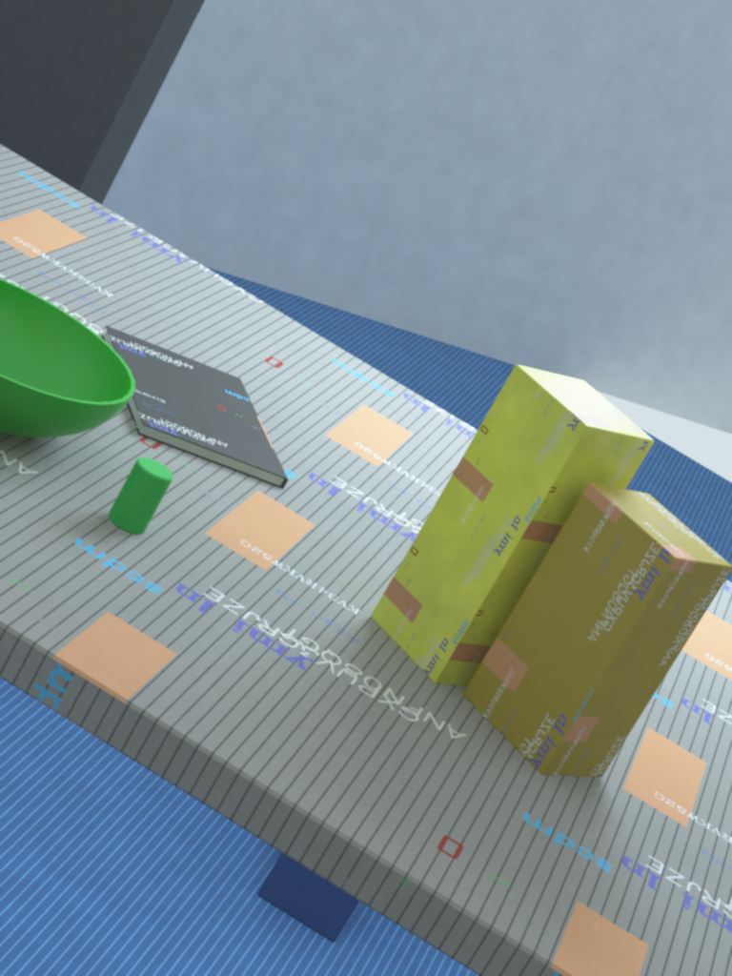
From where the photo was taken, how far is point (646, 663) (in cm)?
159.4

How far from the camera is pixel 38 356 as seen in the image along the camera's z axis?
5.711 feet

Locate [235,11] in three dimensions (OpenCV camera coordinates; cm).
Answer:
(-27.7, -101.4, 530.4)

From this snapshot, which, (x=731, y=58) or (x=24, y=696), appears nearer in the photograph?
(x=24, y=696)

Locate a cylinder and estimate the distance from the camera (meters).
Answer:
(140,496), 1.598 meters

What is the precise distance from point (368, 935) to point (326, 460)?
147.0 cm

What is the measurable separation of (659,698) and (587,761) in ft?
0.74

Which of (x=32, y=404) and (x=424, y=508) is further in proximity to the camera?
(x=424, y=508)

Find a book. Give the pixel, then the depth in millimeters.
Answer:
(195, 409), 1854 millimeters

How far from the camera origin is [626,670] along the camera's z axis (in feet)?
5.20

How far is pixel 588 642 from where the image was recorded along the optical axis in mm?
1581

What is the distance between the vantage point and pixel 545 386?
1.61 meters

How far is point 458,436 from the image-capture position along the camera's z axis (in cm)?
216.2

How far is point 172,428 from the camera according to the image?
1.79 m

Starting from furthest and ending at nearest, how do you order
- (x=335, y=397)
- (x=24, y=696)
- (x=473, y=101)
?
1. (x=473, y=101)
2. (x=24, y=696)
3. (x=335, y=397)

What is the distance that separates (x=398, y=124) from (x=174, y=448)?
3.96 metres

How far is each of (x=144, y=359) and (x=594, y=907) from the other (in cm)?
63.1

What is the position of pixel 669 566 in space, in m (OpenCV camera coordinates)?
(0.188, 0.049, 1.545)

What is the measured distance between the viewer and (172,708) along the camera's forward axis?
141.6cm
